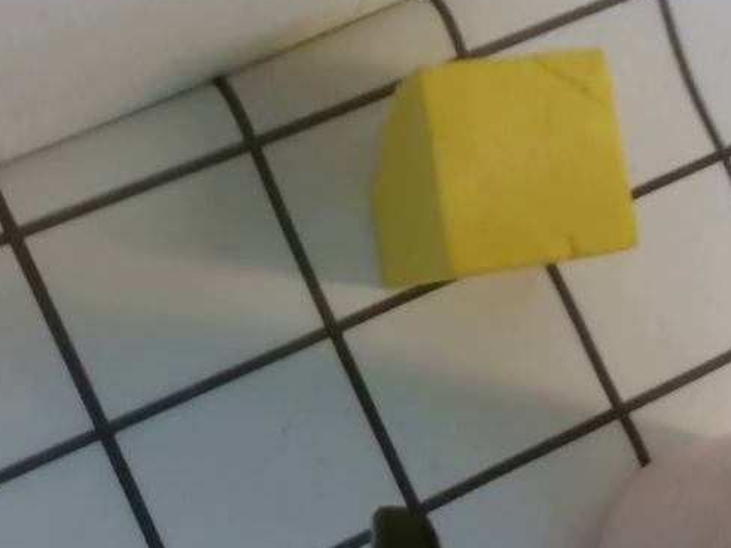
Planning a pinch grasp on the yellow block: how wide is it? About 5.7 centimetres.
